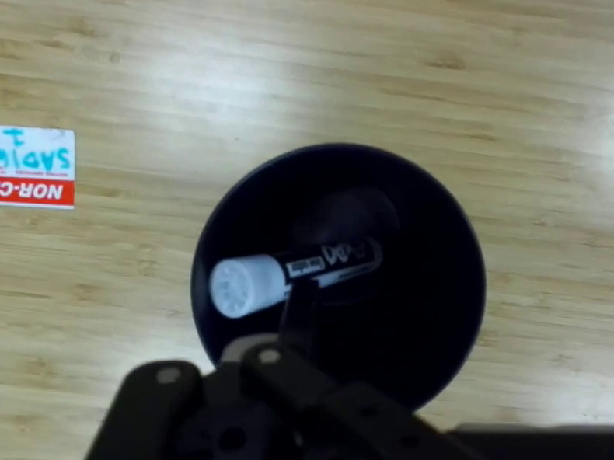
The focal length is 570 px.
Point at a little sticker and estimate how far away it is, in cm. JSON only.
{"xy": [21, 166], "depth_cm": 27.3}
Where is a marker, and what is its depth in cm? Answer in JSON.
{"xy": [308, 264], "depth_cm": 20.1}
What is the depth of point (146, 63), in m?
0.271
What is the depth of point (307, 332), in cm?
12.8
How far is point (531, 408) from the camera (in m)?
0.304
